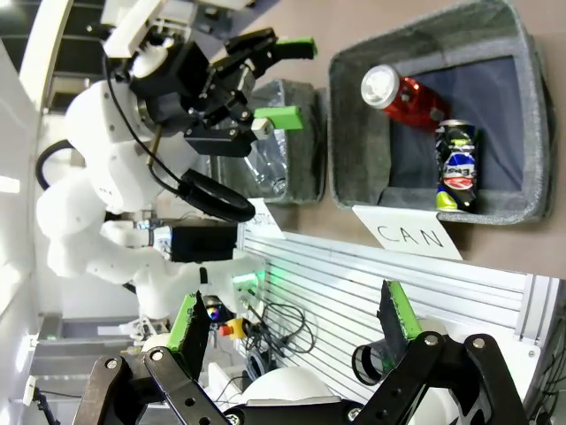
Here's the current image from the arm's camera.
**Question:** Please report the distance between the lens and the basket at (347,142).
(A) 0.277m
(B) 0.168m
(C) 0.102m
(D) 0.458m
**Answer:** D

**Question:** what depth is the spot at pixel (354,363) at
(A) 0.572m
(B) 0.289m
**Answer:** A

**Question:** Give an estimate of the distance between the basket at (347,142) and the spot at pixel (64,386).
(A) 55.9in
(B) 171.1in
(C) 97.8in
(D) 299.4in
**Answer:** B

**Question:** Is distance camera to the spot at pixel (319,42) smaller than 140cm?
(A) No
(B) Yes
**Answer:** B

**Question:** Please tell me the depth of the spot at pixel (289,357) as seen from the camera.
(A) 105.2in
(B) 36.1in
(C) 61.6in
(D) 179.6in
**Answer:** B

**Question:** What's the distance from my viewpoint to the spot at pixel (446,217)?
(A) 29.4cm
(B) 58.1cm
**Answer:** A

